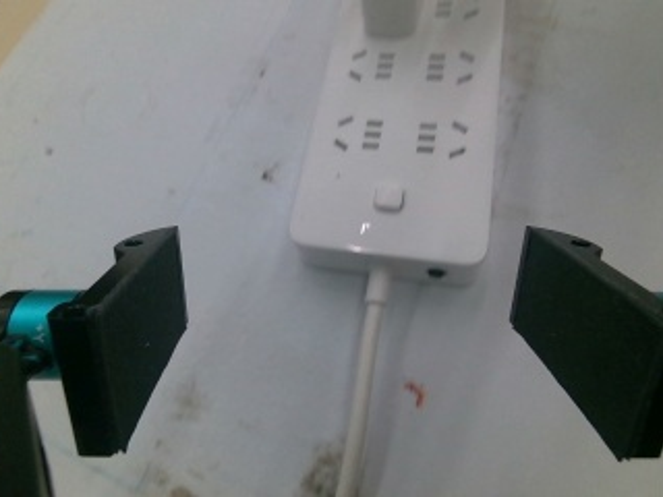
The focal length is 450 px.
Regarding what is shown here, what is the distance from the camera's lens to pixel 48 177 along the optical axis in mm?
276

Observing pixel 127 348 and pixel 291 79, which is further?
pixel 291 79

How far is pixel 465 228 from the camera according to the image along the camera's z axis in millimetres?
191

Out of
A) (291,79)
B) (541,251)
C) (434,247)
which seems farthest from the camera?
(291,79)

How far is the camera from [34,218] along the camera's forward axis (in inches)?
10.41

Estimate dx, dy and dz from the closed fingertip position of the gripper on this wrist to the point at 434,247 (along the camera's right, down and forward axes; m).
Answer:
(0.039, -0.008, 0.076)

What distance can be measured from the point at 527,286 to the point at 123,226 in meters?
0.220

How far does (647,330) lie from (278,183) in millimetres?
199

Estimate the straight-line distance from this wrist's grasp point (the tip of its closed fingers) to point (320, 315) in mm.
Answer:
105

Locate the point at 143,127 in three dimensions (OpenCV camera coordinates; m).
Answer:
(-0.119, -0.077, 0.280)

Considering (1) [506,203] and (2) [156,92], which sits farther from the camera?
(2) [156,92]

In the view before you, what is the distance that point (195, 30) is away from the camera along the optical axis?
307 mm

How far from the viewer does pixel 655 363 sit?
7.1 centimetres

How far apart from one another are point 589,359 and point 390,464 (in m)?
0.125

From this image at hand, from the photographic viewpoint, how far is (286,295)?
22.2cm

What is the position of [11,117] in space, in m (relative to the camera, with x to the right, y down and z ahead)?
(-0.225, -0.092, 0.303)

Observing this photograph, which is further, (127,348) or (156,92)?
(156,92)

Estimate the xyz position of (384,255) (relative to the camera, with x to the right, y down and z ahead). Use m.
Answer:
(0.022, 0.003, 0.192)

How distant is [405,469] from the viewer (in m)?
0.185

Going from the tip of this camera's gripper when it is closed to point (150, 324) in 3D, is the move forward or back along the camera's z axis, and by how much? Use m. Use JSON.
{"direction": "back", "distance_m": 0.028}

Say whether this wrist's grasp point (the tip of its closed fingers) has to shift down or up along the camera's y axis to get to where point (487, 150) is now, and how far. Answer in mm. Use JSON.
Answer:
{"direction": "up", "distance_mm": 51}

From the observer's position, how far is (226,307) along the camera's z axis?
0.224 m

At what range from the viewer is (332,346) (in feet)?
0.686

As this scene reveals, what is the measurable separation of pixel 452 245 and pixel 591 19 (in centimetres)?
17.6

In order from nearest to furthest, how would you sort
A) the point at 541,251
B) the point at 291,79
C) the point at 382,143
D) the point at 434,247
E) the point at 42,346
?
the point at 42,346, the point at 541,251, the point at 434,247, the point at 382,143, the point at 291,79

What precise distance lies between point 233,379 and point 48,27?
316 mm
